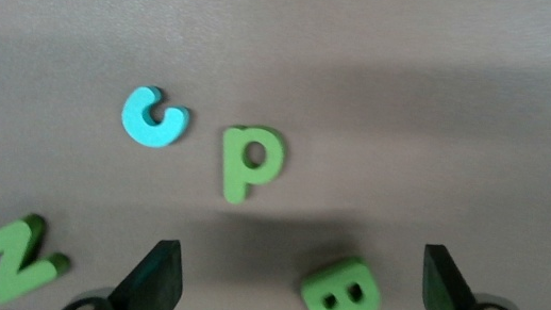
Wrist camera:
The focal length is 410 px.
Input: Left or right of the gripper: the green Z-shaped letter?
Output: left
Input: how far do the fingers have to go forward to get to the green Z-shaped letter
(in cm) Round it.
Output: 1 cm
